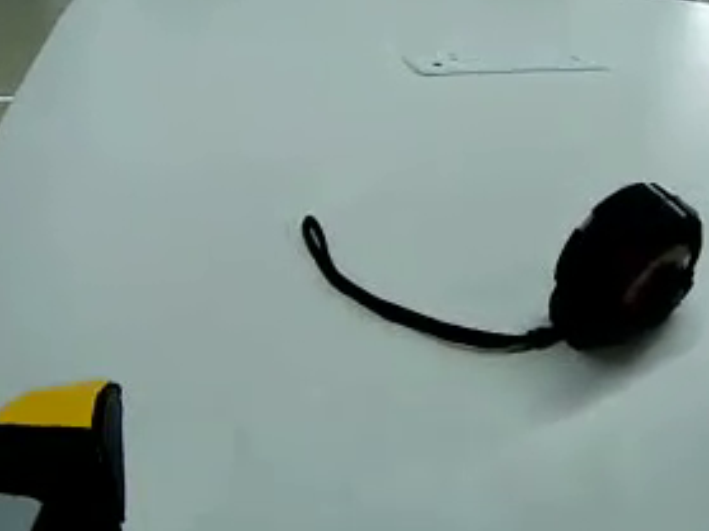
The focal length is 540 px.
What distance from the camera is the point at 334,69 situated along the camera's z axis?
1.843ft

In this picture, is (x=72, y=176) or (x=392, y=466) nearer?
(x=392, y=466)

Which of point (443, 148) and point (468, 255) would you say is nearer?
point (468, 255)

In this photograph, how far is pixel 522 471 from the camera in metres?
0.23

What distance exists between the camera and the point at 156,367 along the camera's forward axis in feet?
0.85

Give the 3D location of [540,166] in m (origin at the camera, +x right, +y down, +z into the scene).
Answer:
(0.157, -0.082, 0.430)

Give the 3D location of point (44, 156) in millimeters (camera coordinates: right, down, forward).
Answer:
(-261, -73, 387)

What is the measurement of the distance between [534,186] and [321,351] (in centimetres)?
23.2

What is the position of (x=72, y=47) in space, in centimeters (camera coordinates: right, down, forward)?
(-37.3, -24.9, 57.7)

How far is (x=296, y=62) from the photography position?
1.877 feet

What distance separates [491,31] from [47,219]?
0.67 meters

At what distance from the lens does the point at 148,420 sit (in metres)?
0.23

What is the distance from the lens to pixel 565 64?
0.64 meters

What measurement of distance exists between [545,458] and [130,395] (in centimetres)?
19.5

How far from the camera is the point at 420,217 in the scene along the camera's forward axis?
365 mm

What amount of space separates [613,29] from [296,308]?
2.890 feet

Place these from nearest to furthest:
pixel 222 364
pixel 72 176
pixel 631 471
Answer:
pixel 631 471, pixel 222 364, pixel 72 176

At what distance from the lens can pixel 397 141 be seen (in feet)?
1.47

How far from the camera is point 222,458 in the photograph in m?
0.22

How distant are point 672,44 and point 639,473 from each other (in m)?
0.94

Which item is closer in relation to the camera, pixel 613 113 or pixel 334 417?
pixel 334 417

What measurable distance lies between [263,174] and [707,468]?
34.6 cm

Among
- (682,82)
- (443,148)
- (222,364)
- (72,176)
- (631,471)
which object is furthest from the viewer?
(682,82)
